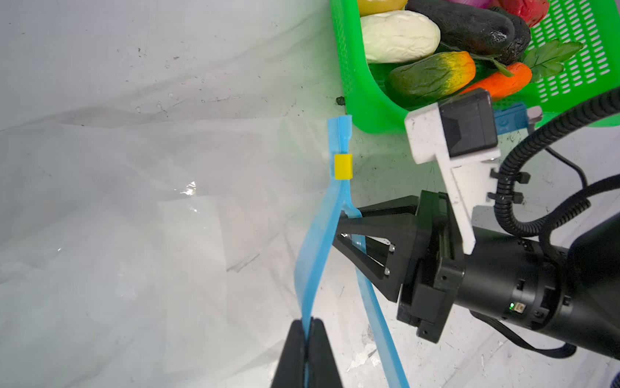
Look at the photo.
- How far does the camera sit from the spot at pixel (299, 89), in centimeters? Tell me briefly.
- The spot at pixel (299, 89) appears at a camera distance of 29.2 centimeters.
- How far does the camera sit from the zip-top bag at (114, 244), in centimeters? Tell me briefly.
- The zip-top bag at (114, 244) appears at a camera distance of 22.1 centimeters.
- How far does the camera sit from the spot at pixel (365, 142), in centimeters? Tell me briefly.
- The spot at pixel (365, 142) appears at a camera distance of 30.2 centimeters.
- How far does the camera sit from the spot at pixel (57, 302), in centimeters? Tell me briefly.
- The spot at pixel (57, 302) appears at a camera distance of 20.4 centimeters.
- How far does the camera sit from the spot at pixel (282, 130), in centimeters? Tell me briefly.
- The spot at pixel (282, 130) appears at a camera distance of 27.8 centimeters.
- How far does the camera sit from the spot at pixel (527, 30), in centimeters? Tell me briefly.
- The spot at pixel (527, 30) appears at a camera distance of 32.0 centimeters.
